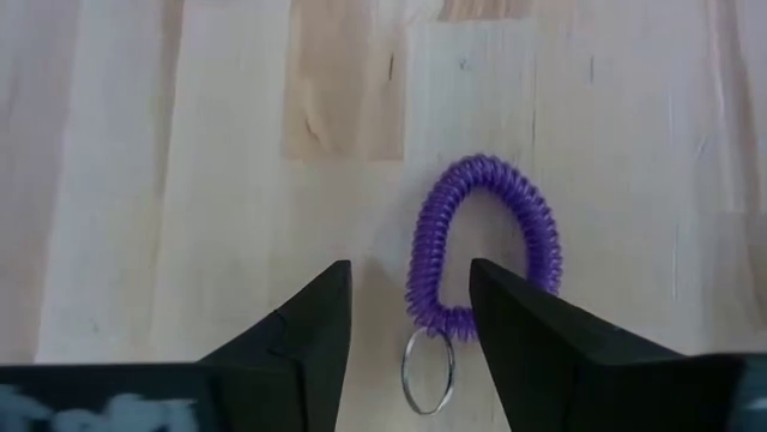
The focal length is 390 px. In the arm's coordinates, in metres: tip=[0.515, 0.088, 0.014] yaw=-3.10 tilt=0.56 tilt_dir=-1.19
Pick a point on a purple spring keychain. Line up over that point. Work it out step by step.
Purple spring keychain: pixel (481, 234)
Spot straight below the gripper: (423, 281)
Offset right in the picture: about 0.018 m
Offset up in the picture: about 0.014 m
Picture right, in the arm's axes = (cos(yaw), sin(yaw)) = (cos(-3.10), sin(-3.10)) = (-0.999, -0.042)
Picture up, in the arm's axes = (-sin(yaw), cos(yaw)) = (0.042, -0.999)
Move = offset right * picture right + offset up * picture up = 0.018 * (-0.999, -0.042) + 0.014 * (0.042, -0.999) = (-0.017, -0.015) m
New position = tip + move = (0.515, 0.088) + (-0.017, -0.015) = (0.498, 0.073) m
Distance to move = sqrt((-0.017)^2 + (-0.015)^2) = 0.023 m
Lined up already (within 0.02 m)? 0.023 >= 0.02, so no
